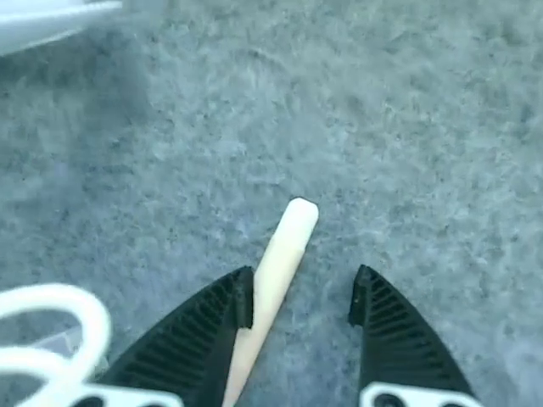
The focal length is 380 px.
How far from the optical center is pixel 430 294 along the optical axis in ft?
0.411

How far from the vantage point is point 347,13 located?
136 millimetres

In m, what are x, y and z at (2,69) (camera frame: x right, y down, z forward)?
(-0.114, -0.056, 0.156)

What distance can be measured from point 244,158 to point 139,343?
0.072 meters

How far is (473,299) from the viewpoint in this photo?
0.404 feet

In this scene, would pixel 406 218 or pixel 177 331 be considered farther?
pixel 406 218

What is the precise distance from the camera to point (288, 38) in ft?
0.454

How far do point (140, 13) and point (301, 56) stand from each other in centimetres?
6.6

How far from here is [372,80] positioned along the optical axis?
0.436 ft

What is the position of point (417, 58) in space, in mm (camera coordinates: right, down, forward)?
(46, -50, 131)

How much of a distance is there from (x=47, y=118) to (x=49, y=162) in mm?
18

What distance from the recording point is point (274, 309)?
0.128m

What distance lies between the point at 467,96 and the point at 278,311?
0.096 metres

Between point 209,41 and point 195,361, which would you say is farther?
point 209,41

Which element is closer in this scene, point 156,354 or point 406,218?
point 156,354

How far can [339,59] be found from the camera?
0.135 metres

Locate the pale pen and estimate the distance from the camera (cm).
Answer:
(281, 250), 12.6 cm

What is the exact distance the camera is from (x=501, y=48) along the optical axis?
12.7cm
